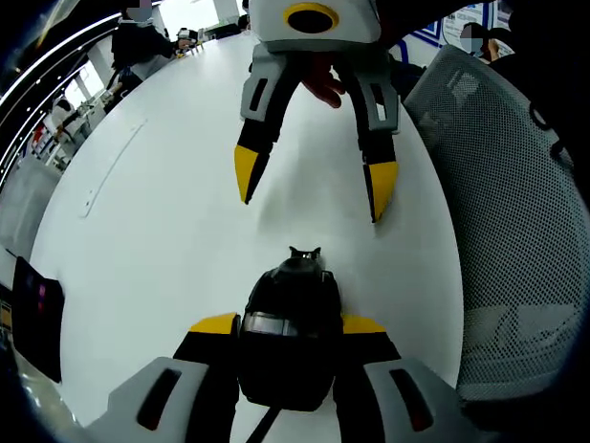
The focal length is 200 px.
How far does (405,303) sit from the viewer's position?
14.6 cm

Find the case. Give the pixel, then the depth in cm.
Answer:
(292,320), 7.5 cm

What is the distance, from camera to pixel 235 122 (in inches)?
11.20

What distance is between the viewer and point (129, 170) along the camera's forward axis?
0.27 meters

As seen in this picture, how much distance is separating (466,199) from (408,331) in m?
0.17

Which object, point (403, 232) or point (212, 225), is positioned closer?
point (403, 232)

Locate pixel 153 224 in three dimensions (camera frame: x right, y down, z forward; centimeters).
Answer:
(-17.5, 0.3, 20.7)

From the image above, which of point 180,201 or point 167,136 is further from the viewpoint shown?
point 167,136

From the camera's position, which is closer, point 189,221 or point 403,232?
point 403,232

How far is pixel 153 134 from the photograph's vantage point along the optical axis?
320 millimetres

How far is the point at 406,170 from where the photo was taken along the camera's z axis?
21.1 centimetres

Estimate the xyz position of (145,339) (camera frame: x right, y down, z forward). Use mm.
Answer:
(-156, 123, 141)

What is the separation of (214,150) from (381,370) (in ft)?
0.95

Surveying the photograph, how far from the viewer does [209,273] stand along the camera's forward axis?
0.17 metres

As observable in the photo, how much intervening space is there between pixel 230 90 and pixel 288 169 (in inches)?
11.67

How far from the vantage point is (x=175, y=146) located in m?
0.28

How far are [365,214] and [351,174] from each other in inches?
2.03

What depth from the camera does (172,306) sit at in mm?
159

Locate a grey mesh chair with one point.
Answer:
[489,181]
